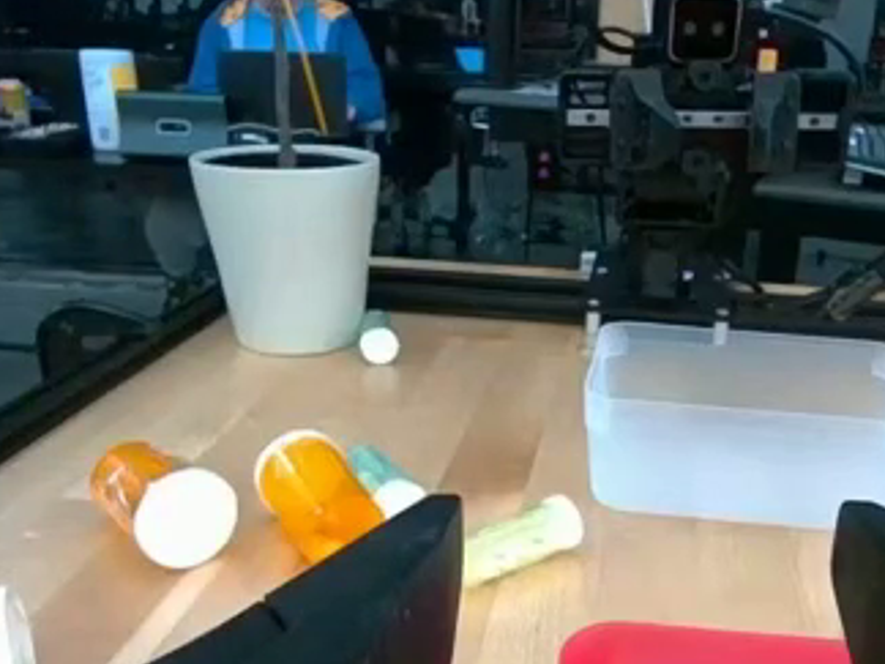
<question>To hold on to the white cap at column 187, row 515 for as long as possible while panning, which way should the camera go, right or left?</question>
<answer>left</answer>
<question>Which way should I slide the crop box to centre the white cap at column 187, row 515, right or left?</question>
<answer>left</answer>
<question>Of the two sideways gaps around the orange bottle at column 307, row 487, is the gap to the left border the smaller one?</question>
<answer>yes</answer>
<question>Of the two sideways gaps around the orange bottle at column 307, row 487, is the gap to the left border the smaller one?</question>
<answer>yes</answer>
